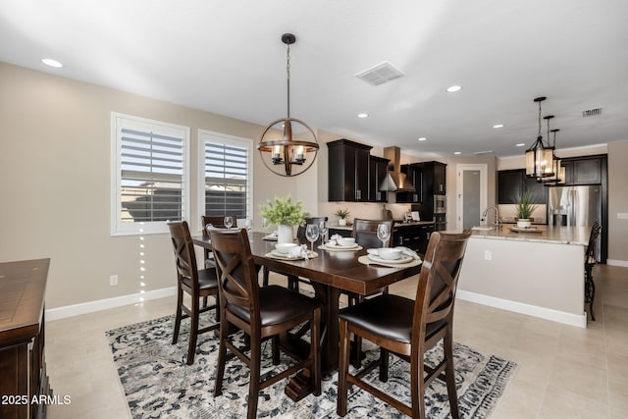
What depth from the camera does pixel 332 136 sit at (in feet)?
17.3

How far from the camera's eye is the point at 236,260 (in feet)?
5.19

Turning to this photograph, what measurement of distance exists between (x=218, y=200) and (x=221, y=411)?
3063mm

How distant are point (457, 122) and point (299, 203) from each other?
361 centimetres

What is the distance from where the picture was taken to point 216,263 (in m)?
1.83

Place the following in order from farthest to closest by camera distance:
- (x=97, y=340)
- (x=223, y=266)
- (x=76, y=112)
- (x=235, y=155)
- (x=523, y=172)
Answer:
(x=523, y=172) → (x=235, y=155) → (x=76, y=112) → (x=97, y=340) → (x=223, y=266)

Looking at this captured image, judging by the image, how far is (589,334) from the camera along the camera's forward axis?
271 centimetres

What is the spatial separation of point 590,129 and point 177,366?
23.0 ft

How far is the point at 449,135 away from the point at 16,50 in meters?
6.07

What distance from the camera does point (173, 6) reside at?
1966 mm

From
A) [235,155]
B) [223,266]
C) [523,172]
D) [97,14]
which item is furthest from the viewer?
[523,172]

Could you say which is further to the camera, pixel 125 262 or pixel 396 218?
pixel 396 218

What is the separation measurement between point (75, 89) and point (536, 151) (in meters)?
5.56

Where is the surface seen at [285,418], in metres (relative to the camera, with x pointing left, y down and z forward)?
(0.17, 1.20, 1.61)

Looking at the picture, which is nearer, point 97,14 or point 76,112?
point 97,14

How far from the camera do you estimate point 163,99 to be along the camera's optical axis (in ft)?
12.1

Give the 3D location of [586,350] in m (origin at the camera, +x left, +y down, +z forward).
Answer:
(-2.32, 1.21, 2.39)

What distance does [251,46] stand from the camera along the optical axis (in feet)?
8.02

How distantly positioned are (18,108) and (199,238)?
7.45ft

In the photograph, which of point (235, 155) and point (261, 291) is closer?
point (261, 291)

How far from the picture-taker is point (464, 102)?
3703 mm

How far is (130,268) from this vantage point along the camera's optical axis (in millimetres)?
3492

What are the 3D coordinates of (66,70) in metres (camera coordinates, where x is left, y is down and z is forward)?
(2.56, -1.44, 2.89)
